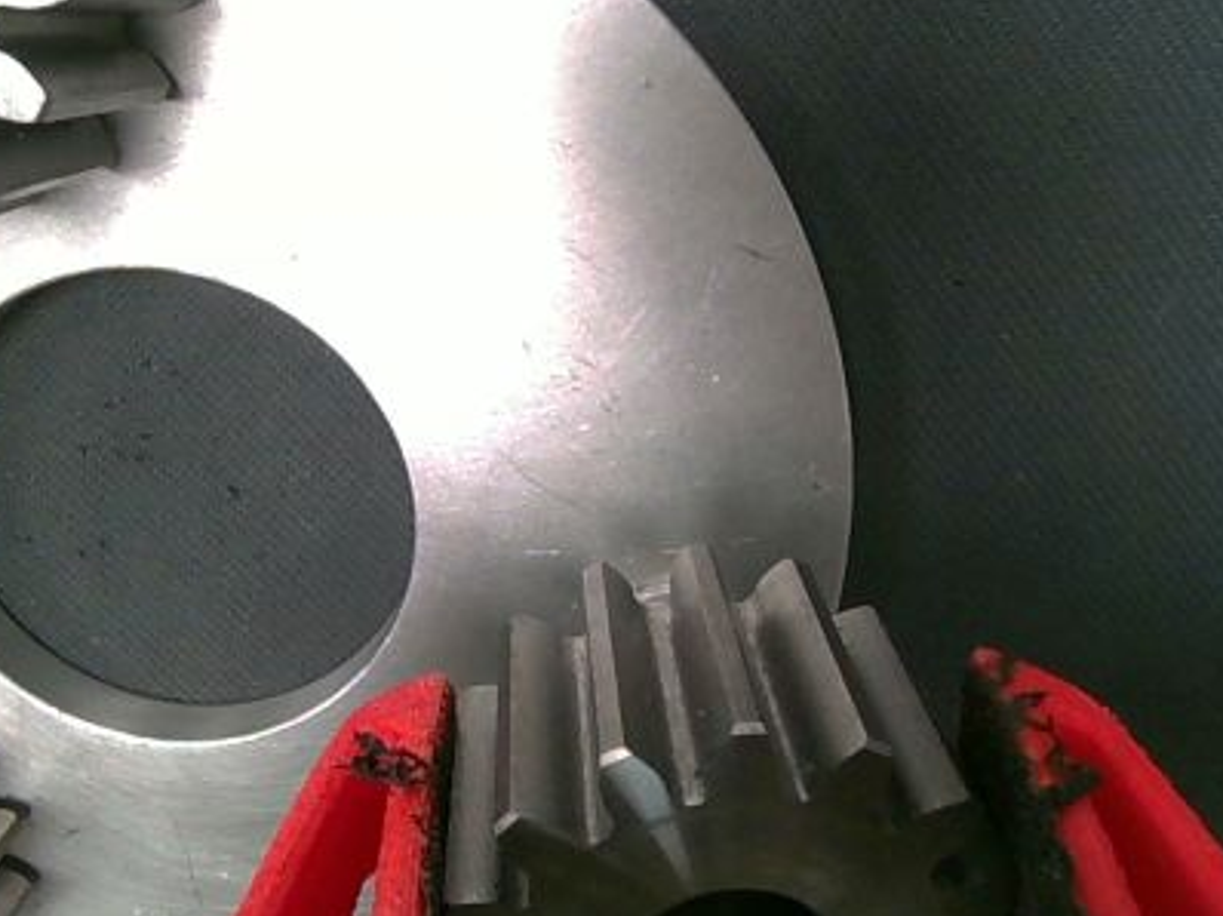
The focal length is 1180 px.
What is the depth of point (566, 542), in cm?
11.8
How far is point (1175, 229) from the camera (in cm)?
11.8
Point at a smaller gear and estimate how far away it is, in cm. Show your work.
Location: (720, 905)
Endpoints: (450, 849), (997, 849)
Span in the image = 997 − 450 = 547 px
Actual span ≈ 3.8 cm
Distance = focal length × actual span / span in the image = 1180 × 3.8 / 547 = 8.2 cm
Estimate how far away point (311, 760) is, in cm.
12.5
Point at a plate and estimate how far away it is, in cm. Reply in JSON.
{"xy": [597, 225], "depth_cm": 11.0}
